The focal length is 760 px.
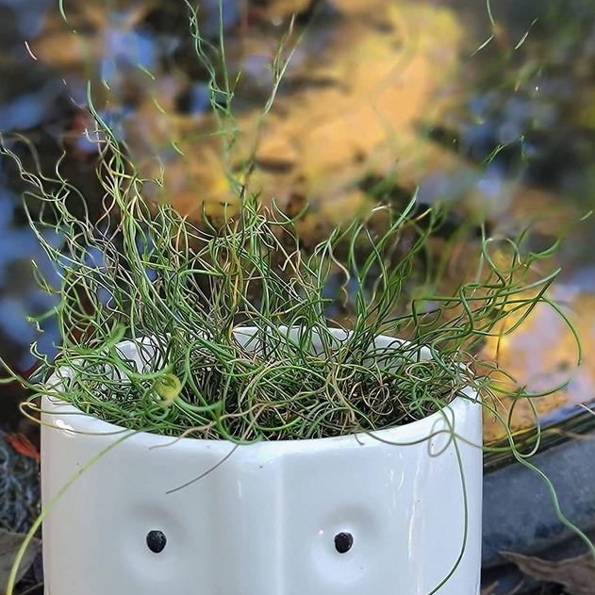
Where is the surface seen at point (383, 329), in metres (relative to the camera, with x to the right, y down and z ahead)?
(0.04, 0.01, 0.32)

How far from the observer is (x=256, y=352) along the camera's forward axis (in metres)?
0.30

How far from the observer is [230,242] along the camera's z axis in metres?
0.28

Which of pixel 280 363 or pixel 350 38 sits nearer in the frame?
pixel 280 363

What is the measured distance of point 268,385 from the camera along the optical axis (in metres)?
0.27

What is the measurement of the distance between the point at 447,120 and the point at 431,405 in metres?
0.30

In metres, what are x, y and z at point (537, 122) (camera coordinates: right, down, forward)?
(0.16, -0.12, 0.52)

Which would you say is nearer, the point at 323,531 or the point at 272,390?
the point at 323,531

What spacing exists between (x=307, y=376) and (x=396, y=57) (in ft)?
1.06

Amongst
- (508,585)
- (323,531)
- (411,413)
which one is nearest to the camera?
(323,531)

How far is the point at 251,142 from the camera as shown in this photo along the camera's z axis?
515mm

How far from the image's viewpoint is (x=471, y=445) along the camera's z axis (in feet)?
0.85

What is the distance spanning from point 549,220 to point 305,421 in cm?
32

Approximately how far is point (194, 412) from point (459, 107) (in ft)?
1.13

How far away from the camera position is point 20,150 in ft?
1.78

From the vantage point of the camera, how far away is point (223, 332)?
28 centimetres

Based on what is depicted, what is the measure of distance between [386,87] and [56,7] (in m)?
0.24

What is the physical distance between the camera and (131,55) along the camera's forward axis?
0.53 metres

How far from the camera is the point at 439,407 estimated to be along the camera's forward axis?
0.25 meters

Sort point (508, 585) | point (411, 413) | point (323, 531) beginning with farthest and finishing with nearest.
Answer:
1. point (508, 585)
2. point (411, 413)
3. point (323, 531)

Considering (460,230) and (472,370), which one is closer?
(472,370)

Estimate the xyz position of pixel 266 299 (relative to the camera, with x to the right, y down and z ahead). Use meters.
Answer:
(-0.01, 0.00, 0.29)

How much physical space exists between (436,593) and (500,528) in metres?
0.25
